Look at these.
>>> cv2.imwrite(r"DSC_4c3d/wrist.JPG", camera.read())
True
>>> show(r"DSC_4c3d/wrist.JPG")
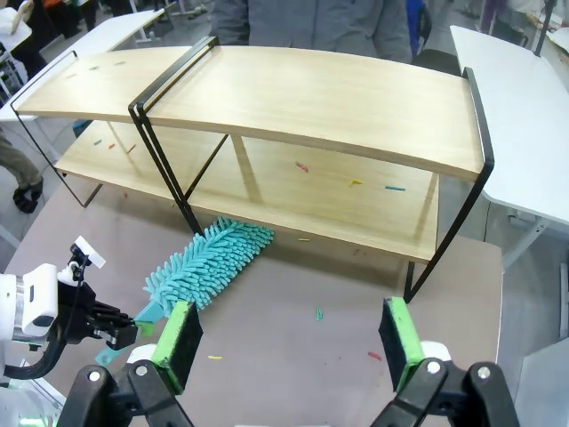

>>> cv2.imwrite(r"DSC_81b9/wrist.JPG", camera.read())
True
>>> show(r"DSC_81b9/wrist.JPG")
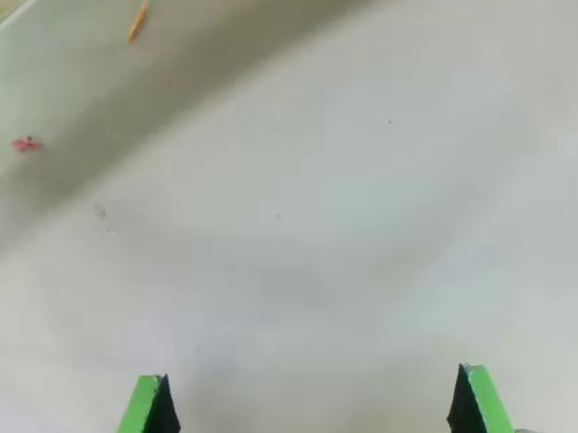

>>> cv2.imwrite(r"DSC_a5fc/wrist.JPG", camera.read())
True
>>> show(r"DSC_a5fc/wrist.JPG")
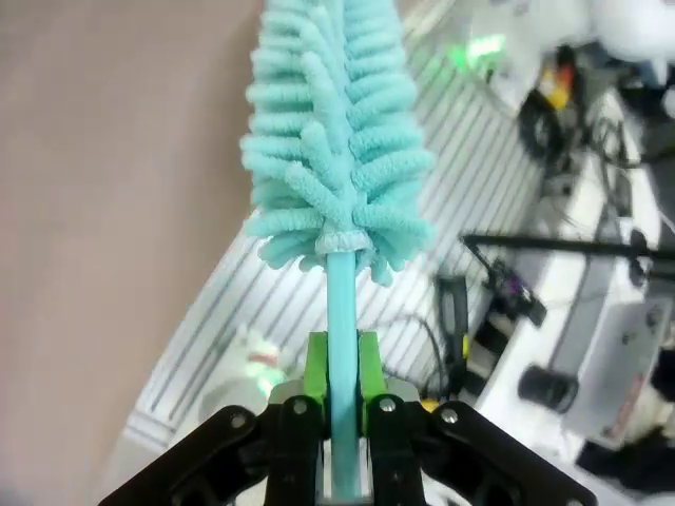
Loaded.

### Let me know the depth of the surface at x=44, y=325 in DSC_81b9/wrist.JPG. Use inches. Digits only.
10.1

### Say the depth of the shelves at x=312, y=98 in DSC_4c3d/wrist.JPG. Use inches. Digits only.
13.9

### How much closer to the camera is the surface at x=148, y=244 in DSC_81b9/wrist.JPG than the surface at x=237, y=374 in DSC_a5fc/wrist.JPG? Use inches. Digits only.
10.6

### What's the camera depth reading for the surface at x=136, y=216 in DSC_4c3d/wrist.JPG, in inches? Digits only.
28.2

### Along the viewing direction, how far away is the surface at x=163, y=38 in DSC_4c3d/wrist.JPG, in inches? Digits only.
115.3

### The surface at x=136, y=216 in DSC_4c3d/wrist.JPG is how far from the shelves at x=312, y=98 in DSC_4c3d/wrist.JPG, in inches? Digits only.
21.6

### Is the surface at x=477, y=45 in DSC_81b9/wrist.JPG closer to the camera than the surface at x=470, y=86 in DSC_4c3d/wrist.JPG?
Yes

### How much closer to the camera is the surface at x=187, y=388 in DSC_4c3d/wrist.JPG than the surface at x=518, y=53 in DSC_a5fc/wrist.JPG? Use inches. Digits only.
3.4

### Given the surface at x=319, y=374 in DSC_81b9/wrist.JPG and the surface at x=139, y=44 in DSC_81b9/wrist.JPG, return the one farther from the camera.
surface at x=139, y=44 in DSC_81b9/wrist.JPG

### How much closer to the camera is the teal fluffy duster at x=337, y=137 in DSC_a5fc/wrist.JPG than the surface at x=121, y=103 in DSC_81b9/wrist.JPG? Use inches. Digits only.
6.0

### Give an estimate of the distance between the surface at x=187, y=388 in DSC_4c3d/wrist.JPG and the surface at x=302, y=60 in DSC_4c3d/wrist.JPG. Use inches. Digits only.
21.9

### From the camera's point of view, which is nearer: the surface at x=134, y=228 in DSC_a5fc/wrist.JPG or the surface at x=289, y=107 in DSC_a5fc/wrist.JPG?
surface at x=289, y=107 in DSC_a5fc/wrist.JPG

